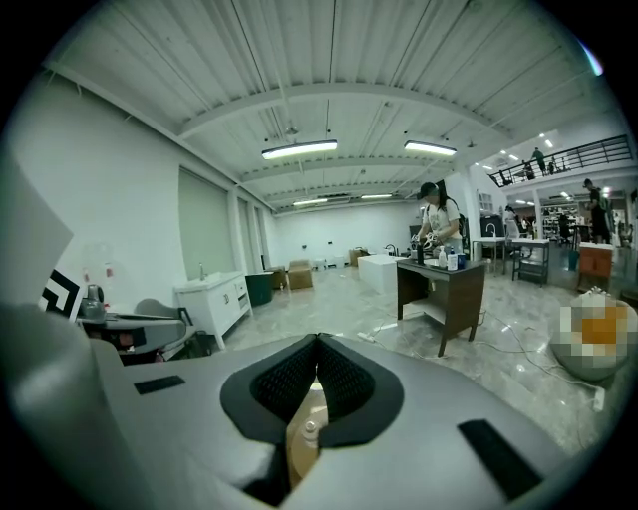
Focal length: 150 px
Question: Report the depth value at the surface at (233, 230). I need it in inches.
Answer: about 120.1 inches

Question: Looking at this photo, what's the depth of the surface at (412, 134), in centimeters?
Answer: about 210.7 centimeters

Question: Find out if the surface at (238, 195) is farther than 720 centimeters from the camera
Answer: nope

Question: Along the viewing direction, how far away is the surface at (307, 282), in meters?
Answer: about 3.714 meters

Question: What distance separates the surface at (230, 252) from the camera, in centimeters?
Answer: about 301.0 centimeters

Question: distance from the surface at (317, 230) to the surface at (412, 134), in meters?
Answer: about 3.764 meters

